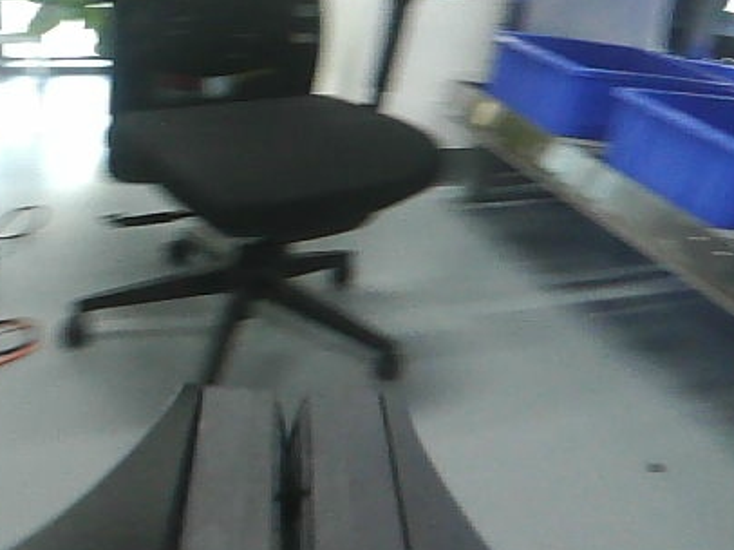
Operator: What's the depth to pixel (4, 342), in meters?
Robot: 1.60
Operator: Compare the depth of pixel (129, 143) and pixel (380, 111); which is closer to the camera?
Robot: pixel (129, 143)
Operator: From where the camera stands, is pixel (55, 303) or pixel (501, 489) closer?
Robot: pixel (501, 489)
